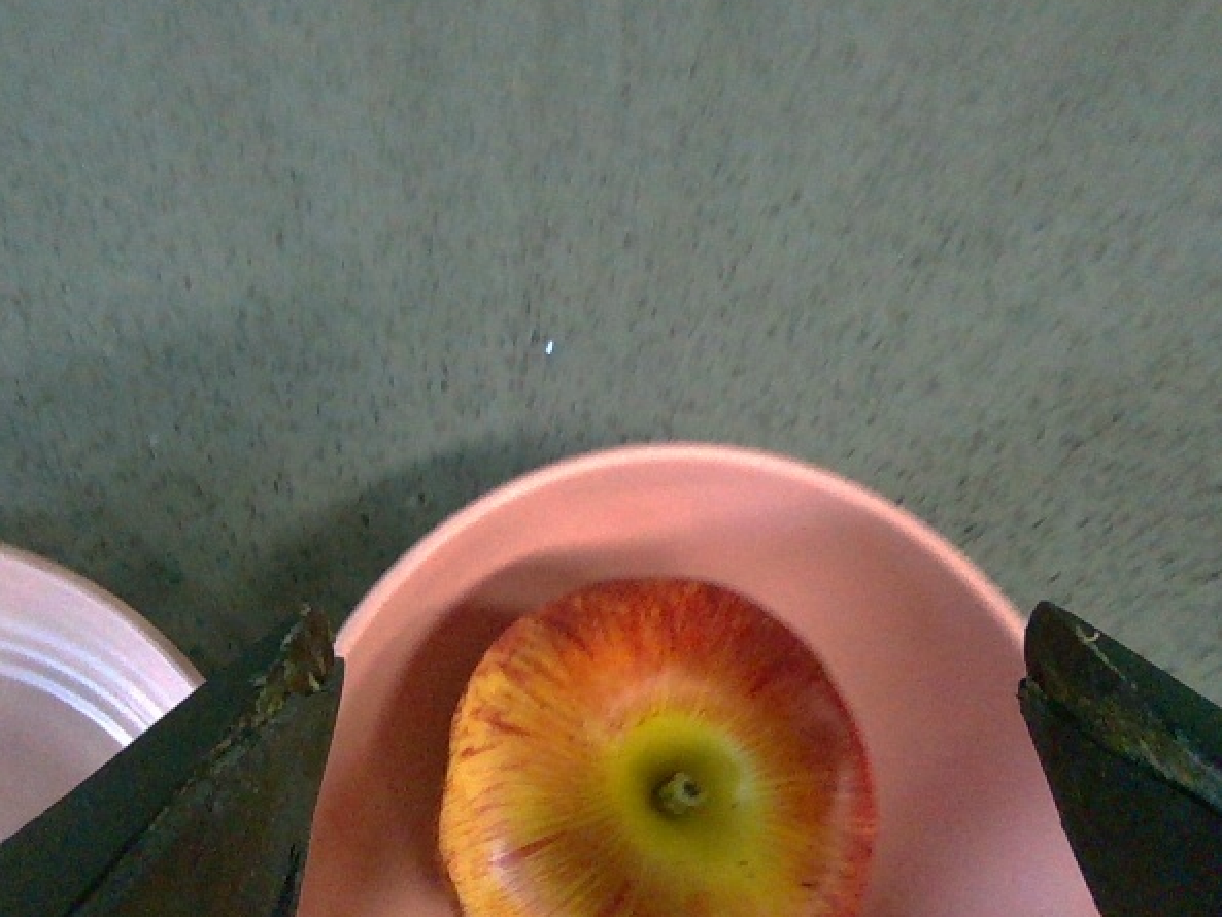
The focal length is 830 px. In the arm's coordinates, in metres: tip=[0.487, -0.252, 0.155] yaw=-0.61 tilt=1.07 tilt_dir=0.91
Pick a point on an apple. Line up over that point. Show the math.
Apple: at (658, 755)
Spot straight below the gripper: (627, 676)
Gap right in the picture ≈ 0.004 m
Gap up in the picture ≈ -0.012 m
Picture right, in the arm's axes = (cos(yaw), sin(yaw)) = (cos(-0.61), sin(-0.61)) = (0.820, -0.573)
Picture up, in the arm's axes = (-sin(yaw), cos(yaw)) = (0.573, 0.820)
Move = gap right · picture right + gap up · picture up = 0.004 · (0.820, -0.573) + (-0.012) · (0.573, 0.820) = (-0.004, -0.012) m
Target = tip + move = (0.487, -0.252) + (-0.004, -0.012) = (0.483, -0.264) m
Length of the move = √((-0.004)² + (-0.012)²) = 0.013 m
Lined up already (within 0.02 m)? 0.013 < 0.02, so yes
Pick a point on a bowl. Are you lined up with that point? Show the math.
Bowl: at (489, 559)
Spot straight below the gripper: (627, 676)
Gap right in the picture ≈ -0.023 m
Gap up in the picture ≈ 0.021 m
Picture right, in the arm's axes = (cos(yaw), sin(yaw)) = (cos(-0.61), sin(-0.61)) = (0.820, -0.573)
Picture up, in the arm's axes = (-sin(yaw), cos(yaw)) = (0.573, 0.820)
Move = gap right · picture right + gap up · picture up = -0.023 · (0.820, -0.573) + 0.021 · (0.573, 0.820) = (-0.007, 0.030) m
Target = tip + move = (0.487, -0.252) + (-0.007, 0.030) = (0.480, -0.222) m
Length of the move = √((-0.007)² + 0.030²) = 0.031 m
Lined up (within 0.02 m)? 0.031 ≥ 0.02, so no
